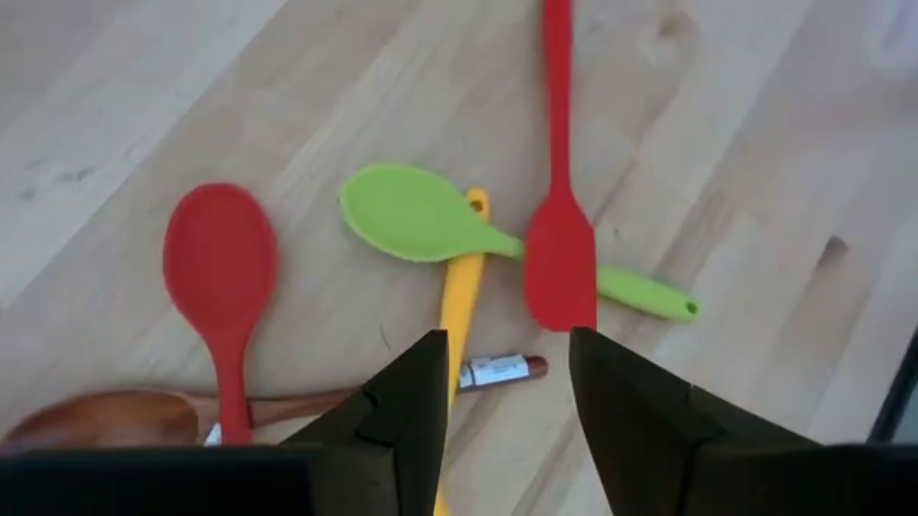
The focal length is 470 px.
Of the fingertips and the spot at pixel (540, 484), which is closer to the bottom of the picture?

the spot at pixel (540, 484)

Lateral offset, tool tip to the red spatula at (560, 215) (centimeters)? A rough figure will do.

right by 4 cm

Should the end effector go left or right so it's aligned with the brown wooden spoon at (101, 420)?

left

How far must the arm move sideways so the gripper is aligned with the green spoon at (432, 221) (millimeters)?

left by 24 mm

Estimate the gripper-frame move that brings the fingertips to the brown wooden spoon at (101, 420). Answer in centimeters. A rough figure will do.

left by 15 cm, down by 6 cm, forward by 5 cm

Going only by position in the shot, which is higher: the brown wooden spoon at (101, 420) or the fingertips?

the fingertips

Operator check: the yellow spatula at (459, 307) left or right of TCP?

left

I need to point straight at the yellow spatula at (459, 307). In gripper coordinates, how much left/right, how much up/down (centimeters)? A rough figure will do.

left by 1 cm, down by 4 cm

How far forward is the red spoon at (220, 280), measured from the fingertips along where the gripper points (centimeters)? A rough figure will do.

approx. 8 cm

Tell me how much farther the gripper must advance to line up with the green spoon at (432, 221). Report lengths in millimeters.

approx. 105 mm

